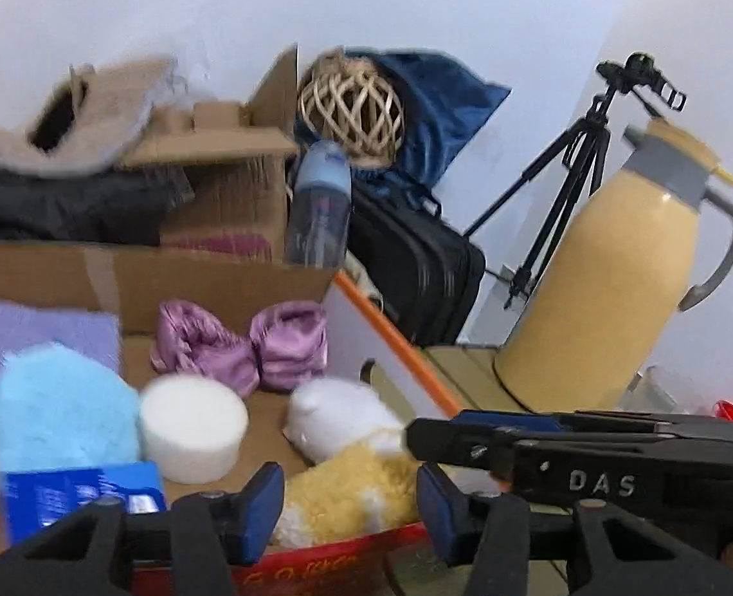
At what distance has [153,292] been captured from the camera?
0.302 m

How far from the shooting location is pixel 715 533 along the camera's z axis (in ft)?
0.361

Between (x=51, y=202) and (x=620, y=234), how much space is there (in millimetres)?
455

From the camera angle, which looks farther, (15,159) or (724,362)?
(724,362)

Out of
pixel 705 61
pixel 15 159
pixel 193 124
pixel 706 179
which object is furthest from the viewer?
pixel 705 61

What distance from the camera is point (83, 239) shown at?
0.306 metres

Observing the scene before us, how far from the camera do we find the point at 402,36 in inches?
34.34

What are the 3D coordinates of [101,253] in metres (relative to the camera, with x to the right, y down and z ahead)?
(-0.168, -0.032, 0.273)

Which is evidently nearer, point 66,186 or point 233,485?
point 233,485

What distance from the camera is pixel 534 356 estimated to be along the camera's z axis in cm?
43.1

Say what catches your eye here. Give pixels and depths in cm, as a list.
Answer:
- tripod (573,180): 92.1 cm
- yellow thermos jug (612,285): 37.8 cm
- orange-rimmed cardboard box (393,344): 30.4 cm

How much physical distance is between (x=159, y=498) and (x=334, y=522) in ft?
0.243

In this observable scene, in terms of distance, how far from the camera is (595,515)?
0.083 m

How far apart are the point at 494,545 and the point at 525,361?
38.5 cm

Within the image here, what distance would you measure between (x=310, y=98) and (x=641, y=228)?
0.580m

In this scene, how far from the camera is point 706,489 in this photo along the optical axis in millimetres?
108

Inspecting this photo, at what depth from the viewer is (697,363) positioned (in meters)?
1.511

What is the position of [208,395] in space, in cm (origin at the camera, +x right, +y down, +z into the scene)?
(-8.5, 5.1, 24.4)
